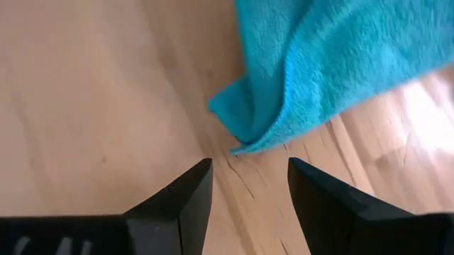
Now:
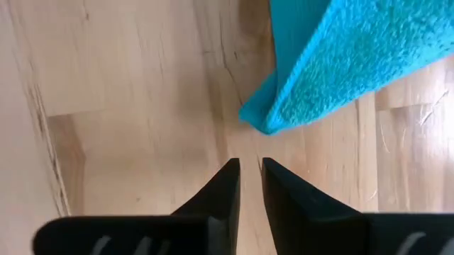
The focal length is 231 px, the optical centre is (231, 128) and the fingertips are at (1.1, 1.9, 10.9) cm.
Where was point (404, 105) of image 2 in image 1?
[382, 154]
